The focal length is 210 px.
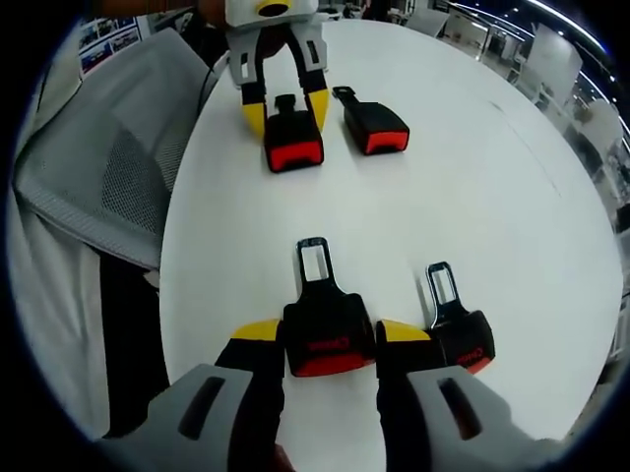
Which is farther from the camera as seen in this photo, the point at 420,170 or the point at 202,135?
the point at 202,135

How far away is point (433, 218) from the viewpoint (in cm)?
15.8

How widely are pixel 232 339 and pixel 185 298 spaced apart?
0.074 m

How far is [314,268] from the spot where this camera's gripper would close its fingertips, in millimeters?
43

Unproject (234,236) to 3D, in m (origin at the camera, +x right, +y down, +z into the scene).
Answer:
(-0.066, 0.000, 0.152)

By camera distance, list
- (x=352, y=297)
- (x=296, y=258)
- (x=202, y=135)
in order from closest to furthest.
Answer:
1. (x=352, y=297)
2. (x=296, y=258)
3. (x=202, y=135)

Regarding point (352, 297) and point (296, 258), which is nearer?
point (352, 297)

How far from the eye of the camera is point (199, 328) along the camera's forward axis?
118mm

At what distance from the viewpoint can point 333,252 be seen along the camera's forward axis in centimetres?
14.5

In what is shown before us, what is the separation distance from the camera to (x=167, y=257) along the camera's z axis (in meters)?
0.143

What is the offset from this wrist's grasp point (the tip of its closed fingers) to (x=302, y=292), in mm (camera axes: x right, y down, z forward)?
(-15, -26, 1)

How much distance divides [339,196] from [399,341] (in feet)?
0.393

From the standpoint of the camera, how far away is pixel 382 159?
0.615 feet

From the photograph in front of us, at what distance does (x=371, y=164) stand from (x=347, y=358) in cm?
16.2

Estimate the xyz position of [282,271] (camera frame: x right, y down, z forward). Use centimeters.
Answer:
(-2.6, 2.4, 13.9)

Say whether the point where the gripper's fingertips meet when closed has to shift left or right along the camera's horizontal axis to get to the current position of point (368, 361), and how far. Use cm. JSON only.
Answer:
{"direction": "right", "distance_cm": 2.3}

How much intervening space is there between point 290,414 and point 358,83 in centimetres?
40.2

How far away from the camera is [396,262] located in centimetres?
14.2

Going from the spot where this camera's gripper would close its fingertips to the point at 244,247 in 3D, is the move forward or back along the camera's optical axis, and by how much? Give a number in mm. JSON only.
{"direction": "forward", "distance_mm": 22}

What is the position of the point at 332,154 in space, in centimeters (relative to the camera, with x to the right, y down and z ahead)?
(1.1, -7.8, 18.9)

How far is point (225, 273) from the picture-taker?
138mm

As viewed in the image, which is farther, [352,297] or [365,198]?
[365,198]

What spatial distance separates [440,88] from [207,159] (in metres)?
0.409

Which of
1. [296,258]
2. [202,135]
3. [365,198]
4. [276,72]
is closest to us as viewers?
[296,258]

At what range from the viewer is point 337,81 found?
0.266 metres

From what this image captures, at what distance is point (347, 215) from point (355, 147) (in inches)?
3.27

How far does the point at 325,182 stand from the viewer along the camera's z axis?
0.571 ft
